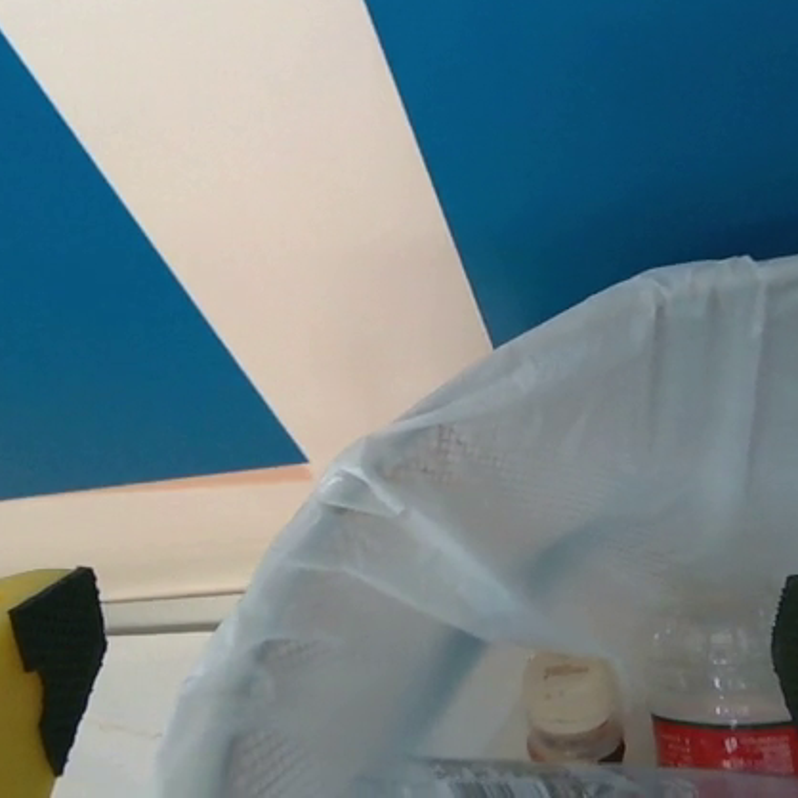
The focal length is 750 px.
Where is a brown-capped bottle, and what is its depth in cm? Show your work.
Position in the image: (564, 699)
Opposite edges: (525, 708), (619, 708)
Size in the image = 619 - 525 = 94 px
Real size ≈ 3.5 cm
Distance = focal length * real size / size in the image = 750 * 3.5 / 94 = 27.9 cm
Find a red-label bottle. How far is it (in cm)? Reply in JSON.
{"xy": [714, 735], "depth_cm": 26.8}
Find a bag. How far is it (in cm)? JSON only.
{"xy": [451, 453], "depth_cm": 21.4}
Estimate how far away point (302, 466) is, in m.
0.421
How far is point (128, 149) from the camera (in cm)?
28.0
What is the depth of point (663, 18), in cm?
23.1
